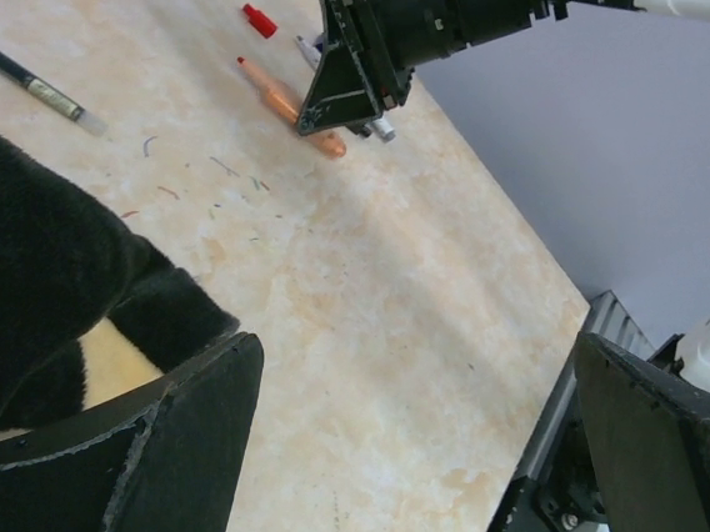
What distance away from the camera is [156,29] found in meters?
0.446

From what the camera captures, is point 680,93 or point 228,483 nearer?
point 228,483

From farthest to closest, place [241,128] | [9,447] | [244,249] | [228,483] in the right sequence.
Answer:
[241,128] → [244,249] → [228,483] → [9,447]

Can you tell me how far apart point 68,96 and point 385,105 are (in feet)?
0.702

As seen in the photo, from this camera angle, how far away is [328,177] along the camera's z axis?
48.2cm

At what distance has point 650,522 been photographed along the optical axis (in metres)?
0.093

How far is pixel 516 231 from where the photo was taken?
2.143ft

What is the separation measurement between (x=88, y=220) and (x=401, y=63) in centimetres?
28.5

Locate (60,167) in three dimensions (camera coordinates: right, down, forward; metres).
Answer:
(-0.170, -0.057, 0.336)

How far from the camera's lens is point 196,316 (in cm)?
28.6

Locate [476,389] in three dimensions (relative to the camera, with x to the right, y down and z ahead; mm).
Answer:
(106, 107, 459)

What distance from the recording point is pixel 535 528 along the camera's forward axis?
40.9cm

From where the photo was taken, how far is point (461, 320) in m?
0.494

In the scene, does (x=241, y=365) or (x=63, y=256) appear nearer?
(x=241, y=365)

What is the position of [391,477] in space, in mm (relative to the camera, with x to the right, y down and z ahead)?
(25, 143, 360)

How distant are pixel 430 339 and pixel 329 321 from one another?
0.103 meters

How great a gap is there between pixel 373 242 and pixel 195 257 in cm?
16.4

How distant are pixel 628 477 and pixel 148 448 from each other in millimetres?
91

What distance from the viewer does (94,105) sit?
1.223ft

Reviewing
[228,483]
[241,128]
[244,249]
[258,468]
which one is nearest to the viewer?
[228,483]

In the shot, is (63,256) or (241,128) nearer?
(63,256)

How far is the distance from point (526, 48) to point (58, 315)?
66.2 centimetres

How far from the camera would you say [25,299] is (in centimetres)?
16.7
